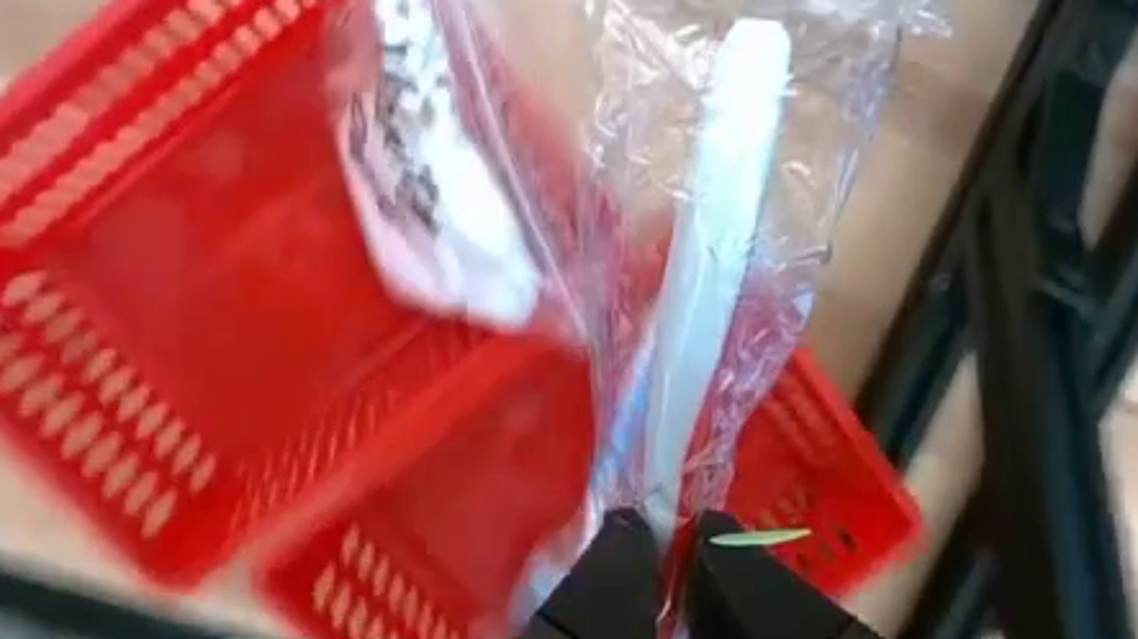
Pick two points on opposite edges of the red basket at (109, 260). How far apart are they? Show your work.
Real span ≈ 18.9 cm
Opposite edges: (53, 54), (510, 586)
Span in the image = sqrt((510 - 53)^2 + (586 - 54)^2) = 701 px
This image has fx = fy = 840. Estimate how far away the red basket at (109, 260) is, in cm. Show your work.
Depth = focal length * real span / span in the image = 840 * 18.9 / 701 = 22.6 cm
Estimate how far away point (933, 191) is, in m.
0.266
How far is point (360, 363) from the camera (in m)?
0.255
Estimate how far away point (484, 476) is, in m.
0.266
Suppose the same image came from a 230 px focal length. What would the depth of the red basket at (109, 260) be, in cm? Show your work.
Depth = focal length * real span / span in the image = 230 * 18.9 / 701 = 6.2 cm
